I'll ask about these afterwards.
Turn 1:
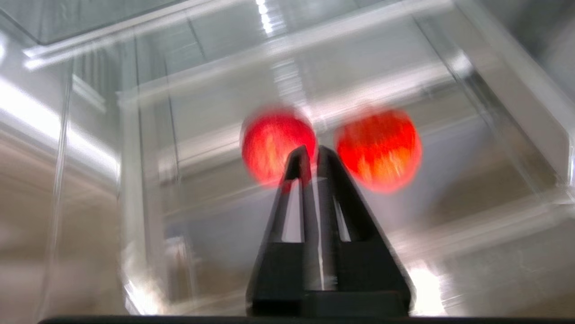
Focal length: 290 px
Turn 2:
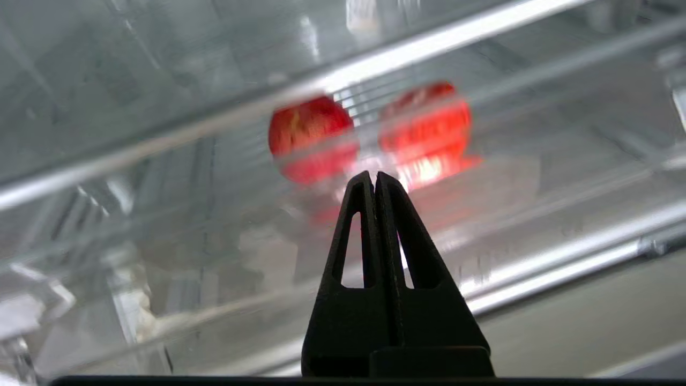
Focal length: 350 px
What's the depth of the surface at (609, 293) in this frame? Roughly 258 millimeters.
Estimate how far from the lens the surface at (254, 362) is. Roughly 247 millimeters.
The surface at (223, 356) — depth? Roughly 248 millimeters.
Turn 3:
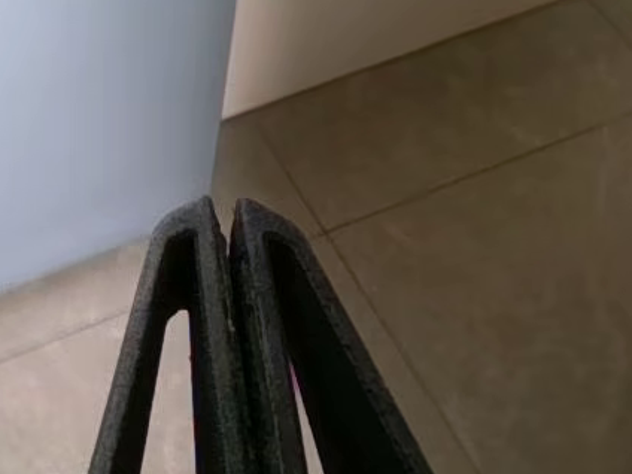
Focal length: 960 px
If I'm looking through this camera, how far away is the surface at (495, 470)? Roughly 1160 millimeters.
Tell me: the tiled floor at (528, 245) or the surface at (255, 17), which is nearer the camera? The surface at (255, 17).
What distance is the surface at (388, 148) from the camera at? Roughly 1377 millimeters.
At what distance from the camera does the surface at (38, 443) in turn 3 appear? Roughly 1088 millimeters.
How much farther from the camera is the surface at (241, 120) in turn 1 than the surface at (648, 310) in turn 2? 158 millimeters.
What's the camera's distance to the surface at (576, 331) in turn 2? Roughly 246 millimeters.
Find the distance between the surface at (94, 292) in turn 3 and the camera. Roughly 1196 millimeters.
